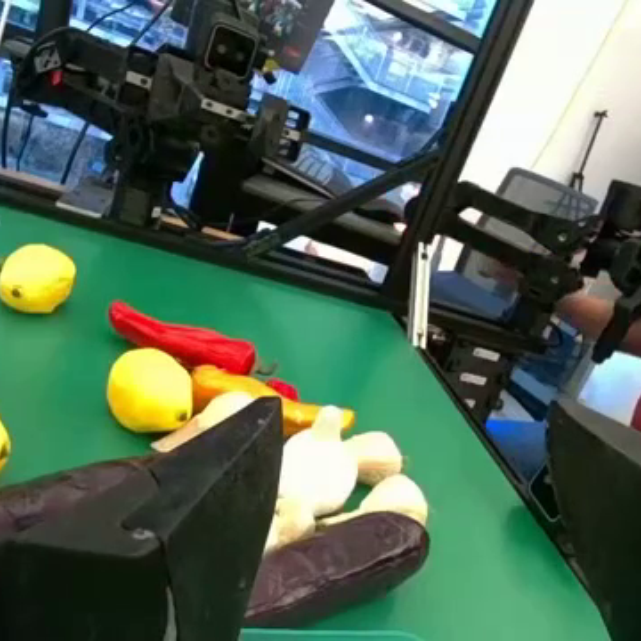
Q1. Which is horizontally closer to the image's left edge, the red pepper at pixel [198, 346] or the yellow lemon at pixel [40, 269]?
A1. The yellow lemon.

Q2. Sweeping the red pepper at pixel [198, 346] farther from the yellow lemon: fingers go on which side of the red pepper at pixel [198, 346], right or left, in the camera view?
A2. Left.

